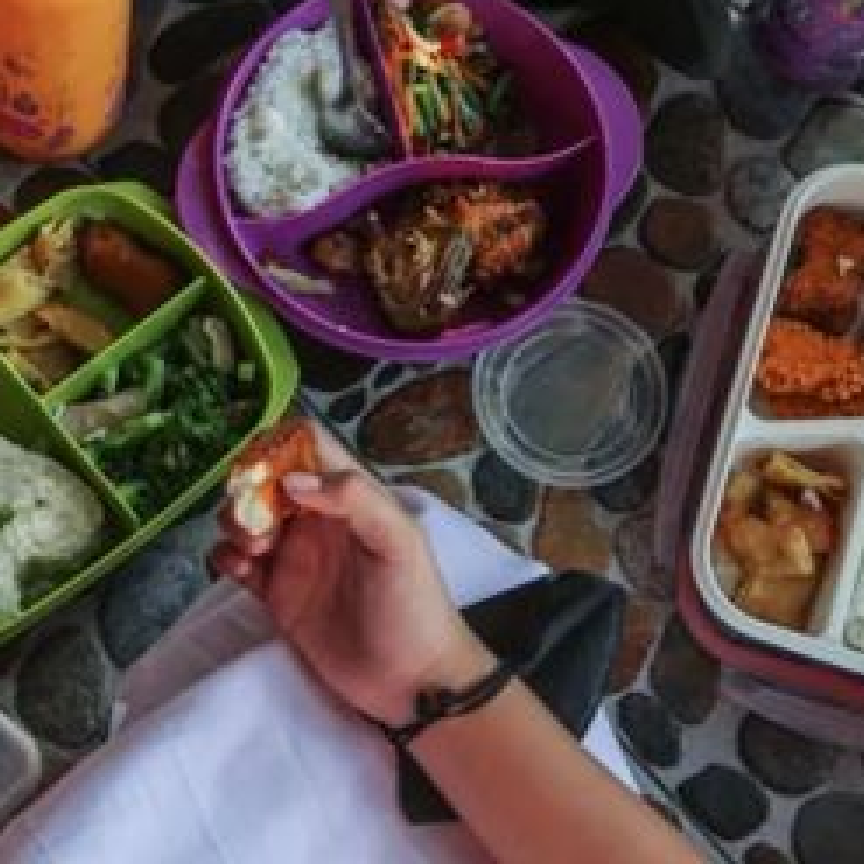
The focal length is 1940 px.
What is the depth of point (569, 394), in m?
1.102
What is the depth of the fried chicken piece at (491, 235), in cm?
103.3
